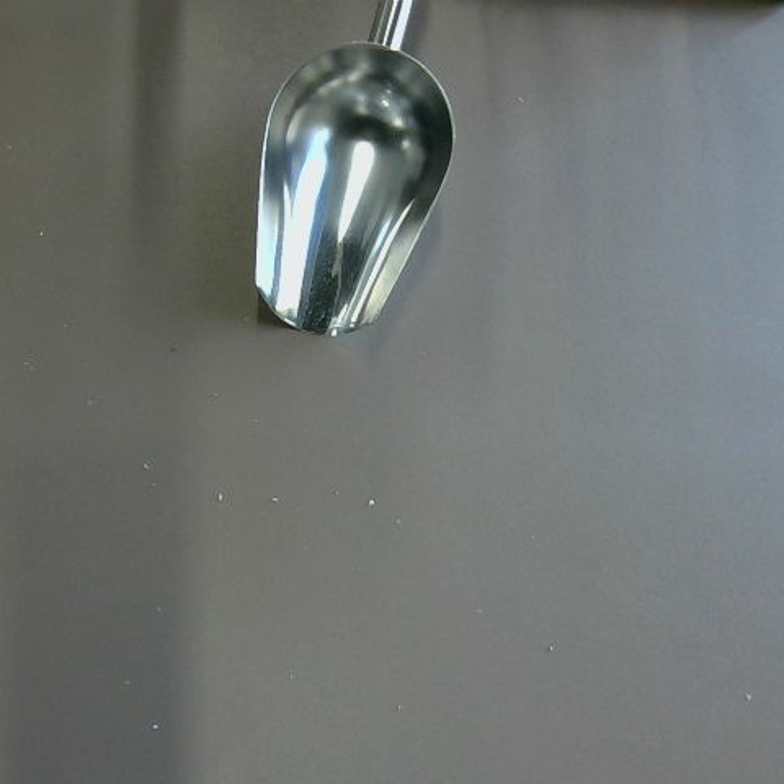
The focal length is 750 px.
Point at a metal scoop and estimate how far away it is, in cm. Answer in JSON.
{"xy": [355, 188], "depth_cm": 39.9}
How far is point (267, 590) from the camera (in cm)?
39.5
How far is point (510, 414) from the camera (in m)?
0.410
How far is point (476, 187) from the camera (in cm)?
42.4
